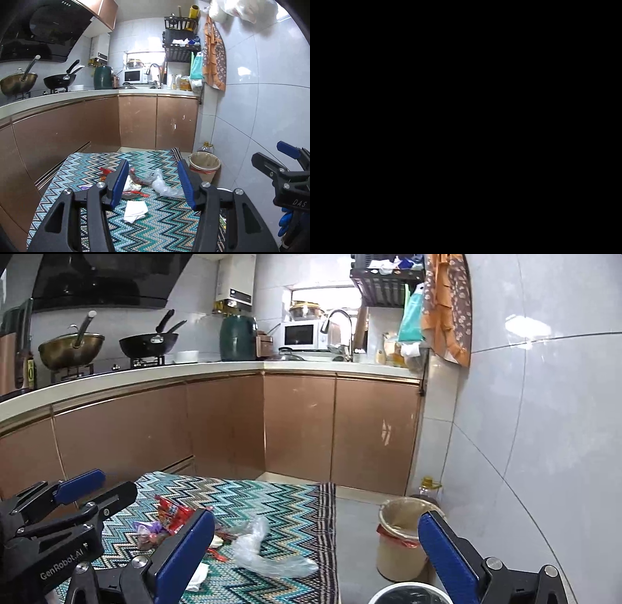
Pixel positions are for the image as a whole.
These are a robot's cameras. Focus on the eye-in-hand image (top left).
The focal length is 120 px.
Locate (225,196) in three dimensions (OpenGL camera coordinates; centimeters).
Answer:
(5.0, -4.6, -6.1)

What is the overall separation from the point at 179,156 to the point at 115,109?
3.068 ft

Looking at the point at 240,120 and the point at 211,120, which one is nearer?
the point at 240,120

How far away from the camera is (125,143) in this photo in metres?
1.473

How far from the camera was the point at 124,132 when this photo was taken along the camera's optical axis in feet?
4.660

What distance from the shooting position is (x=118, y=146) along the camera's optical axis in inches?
55.44

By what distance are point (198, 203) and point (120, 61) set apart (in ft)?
6.858

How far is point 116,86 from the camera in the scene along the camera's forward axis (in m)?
1.430

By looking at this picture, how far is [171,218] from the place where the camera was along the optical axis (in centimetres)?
26.1

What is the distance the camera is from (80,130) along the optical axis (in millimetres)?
710

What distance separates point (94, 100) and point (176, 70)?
132.4 cm

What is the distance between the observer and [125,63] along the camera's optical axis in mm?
1717

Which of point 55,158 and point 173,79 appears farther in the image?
point 173,79

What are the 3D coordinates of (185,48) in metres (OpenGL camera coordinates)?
(0.342, 0.871, -1.003)

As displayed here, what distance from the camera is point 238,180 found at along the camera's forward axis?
0.542 meters

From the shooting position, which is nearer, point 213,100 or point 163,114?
point 213,100

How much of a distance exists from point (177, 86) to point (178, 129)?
0.705 metres
